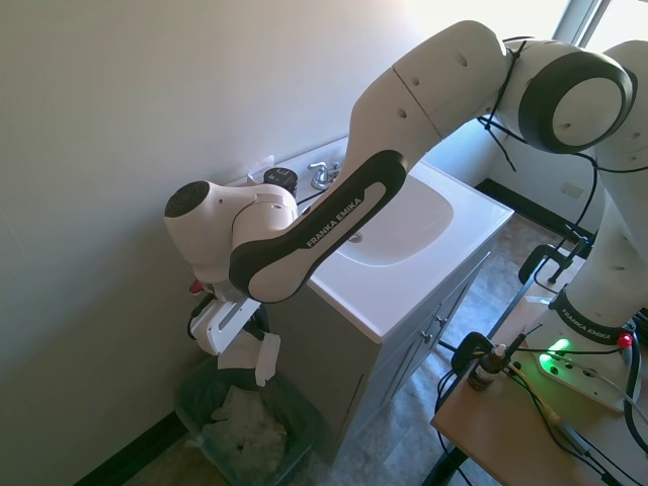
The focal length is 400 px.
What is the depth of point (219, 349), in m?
0.646
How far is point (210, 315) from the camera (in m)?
0.614
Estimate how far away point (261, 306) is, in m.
0.723
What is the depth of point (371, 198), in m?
0.466
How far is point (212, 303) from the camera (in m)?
0.625
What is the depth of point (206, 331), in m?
0.611
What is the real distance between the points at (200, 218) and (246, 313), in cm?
22.2
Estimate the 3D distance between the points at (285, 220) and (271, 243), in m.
0.059
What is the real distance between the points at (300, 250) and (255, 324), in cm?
29.5
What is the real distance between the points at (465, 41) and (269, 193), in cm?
29.9
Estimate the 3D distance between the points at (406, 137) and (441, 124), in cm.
4.5
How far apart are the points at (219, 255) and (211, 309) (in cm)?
10.8
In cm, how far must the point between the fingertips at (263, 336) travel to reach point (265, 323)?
4.0
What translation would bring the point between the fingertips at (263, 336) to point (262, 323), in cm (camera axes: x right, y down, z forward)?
0.3, -3.2, -3.3
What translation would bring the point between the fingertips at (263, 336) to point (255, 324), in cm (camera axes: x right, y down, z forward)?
-0.7, -3.4, -5.0
